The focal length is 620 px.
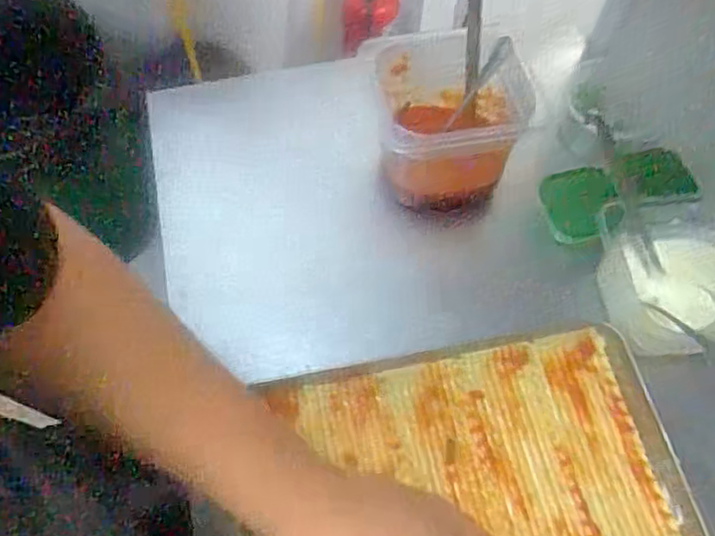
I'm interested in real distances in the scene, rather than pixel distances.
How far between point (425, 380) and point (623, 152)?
35.9cm

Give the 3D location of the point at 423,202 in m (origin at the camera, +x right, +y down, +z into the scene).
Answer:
(0.073, -0.072, 0.690)

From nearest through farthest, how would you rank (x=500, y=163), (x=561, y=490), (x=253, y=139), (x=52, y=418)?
(x=52, y=418)
(x=561, y=490)
(x=500, y=163)
(x=253, y=139)

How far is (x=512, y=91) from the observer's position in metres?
0.682

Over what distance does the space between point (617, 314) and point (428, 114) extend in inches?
11.68

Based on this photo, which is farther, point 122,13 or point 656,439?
point 122,13

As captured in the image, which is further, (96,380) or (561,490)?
(561,490)

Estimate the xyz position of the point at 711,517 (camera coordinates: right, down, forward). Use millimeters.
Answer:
(311, 219, 545)

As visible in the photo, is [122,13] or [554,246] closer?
[554,246]

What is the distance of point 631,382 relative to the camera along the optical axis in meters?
0.604

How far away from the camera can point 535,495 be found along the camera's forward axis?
1.843 feet

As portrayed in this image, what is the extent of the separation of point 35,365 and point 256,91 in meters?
0.505

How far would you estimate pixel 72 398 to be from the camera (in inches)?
12.31

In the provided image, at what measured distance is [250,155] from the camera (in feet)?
2.546

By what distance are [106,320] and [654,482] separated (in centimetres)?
49.9

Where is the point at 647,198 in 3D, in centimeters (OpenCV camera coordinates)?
(28.7, -6.9, 61.5)

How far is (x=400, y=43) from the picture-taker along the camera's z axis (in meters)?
0.648

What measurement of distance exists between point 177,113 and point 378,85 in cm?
25.3

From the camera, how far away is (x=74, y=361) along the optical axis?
12.31 inches

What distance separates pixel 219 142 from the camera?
76.3 centimetres

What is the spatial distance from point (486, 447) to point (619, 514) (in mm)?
128

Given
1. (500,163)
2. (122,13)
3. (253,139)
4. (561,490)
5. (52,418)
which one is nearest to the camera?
(52,418)

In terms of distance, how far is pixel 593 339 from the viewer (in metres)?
0.618
